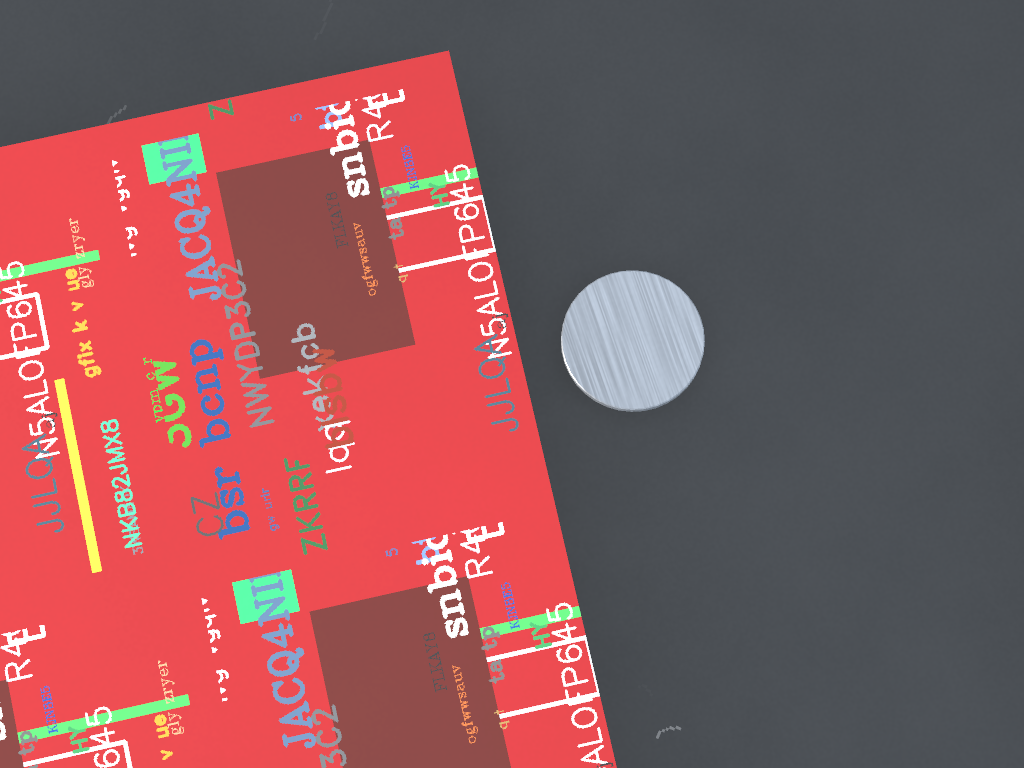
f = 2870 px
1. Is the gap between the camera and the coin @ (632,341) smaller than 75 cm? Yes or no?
Yes
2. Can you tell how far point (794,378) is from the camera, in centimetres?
51.4 cm
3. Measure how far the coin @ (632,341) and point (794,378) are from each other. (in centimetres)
3.0 cm
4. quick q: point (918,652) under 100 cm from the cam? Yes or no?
Yes
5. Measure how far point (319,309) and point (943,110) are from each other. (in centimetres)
12.1 cm
